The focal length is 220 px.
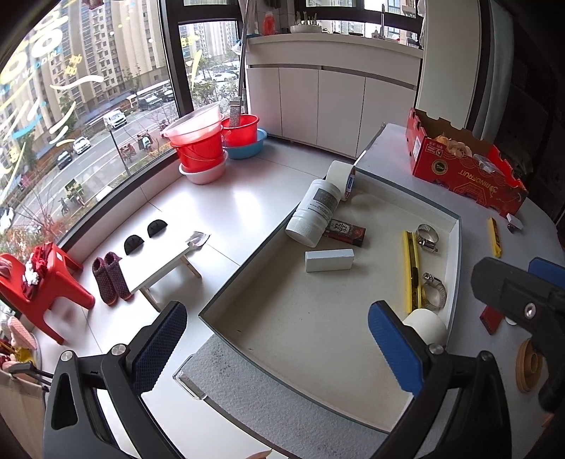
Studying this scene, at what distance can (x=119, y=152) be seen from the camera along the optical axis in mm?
1001

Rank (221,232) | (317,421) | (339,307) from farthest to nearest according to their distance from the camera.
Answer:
(221,232)
(339,307)
(317,421)

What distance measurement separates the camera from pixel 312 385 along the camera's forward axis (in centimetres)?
15.5

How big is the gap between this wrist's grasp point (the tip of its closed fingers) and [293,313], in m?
0.08

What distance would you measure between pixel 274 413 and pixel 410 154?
51.5cm

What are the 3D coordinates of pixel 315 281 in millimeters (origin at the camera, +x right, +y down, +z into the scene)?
(40, 42, 218)

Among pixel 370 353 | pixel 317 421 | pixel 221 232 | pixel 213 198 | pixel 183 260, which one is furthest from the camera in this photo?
pixel 213 198

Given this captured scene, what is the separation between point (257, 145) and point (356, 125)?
68.0 cm

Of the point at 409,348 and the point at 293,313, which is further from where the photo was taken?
the point at 293,313

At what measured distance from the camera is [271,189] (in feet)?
3.90

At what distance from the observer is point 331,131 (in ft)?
4.02

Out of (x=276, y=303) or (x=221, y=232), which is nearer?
(x=276, y=303)

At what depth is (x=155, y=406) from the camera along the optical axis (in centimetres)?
50.8

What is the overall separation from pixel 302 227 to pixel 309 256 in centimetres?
3.0

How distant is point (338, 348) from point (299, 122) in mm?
1455

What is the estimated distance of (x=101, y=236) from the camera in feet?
3.30

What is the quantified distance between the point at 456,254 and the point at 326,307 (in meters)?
0.18

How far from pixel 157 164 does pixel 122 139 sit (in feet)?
1.00

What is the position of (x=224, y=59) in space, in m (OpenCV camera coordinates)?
(-0.381, -1.315, 1.123)

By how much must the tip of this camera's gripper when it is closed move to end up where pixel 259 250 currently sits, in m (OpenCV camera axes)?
(-0.017, -0.026, 0.079)

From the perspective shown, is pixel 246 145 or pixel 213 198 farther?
pixel 246 145

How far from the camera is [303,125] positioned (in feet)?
4.31

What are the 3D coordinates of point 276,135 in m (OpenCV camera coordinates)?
(-0.003, -0.802, 1.506)

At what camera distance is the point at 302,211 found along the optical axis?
0.22 m

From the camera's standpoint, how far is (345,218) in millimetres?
272

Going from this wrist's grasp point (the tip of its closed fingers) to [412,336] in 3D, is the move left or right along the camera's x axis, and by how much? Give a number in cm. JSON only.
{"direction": "right", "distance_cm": 5.6}

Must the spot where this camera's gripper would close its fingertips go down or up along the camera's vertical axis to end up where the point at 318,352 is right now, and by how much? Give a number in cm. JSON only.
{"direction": "down", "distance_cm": 6.4}
